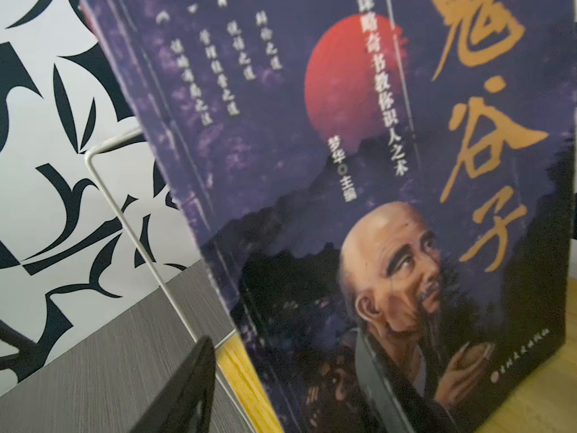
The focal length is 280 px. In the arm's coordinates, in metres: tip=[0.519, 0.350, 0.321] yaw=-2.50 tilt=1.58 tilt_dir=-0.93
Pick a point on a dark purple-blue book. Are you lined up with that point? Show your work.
Dark purple-blue book: pixel (345, 73)
Spot straight below the gripper: (286, 350)
Error right in the image ~ 0.036 m
Error up in the image ~ 0.029 m
Image right, in the arm's axes = (cos(yaw), sin(yaw)) = (cos(-2.50), sin(-2.50)) = (-0.801, -0.598)
Image up, in the arm's axes = (-sin(yaw), cos(yaw)) = (0.598, -0.801)
Move = error right * image right + error up * image up = 0.036 * (-0.801, -0.598) + 0.029 * (0.598, -0.801) = (-0.011, -0.045) m
Target = tip + move = (0.519, 0.350) + (-0.011, -0.045) = (0.508, 0.305) m
Length of the move = sqrt((-0.011)**2 + (-0.045)**2) = 0.046 m
Lined up (within 0.02 m)? 0.046 >= 0.02, so no
